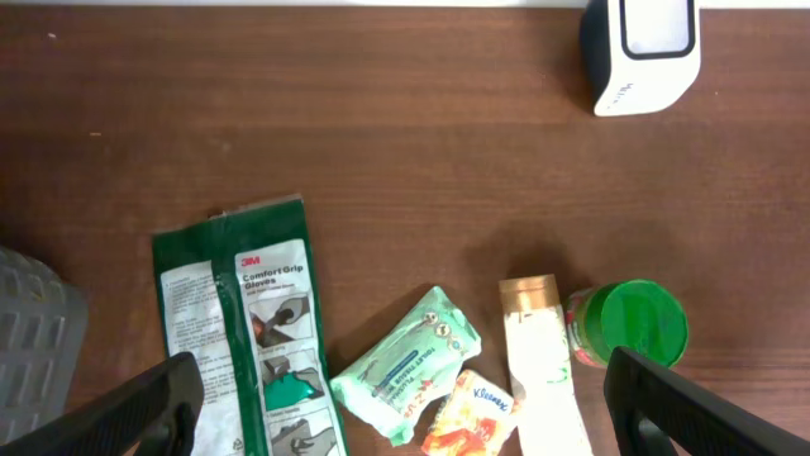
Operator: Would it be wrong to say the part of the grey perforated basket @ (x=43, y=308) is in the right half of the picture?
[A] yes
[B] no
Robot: [A]
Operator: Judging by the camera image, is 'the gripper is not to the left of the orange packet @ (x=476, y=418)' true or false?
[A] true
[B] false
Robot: [B]
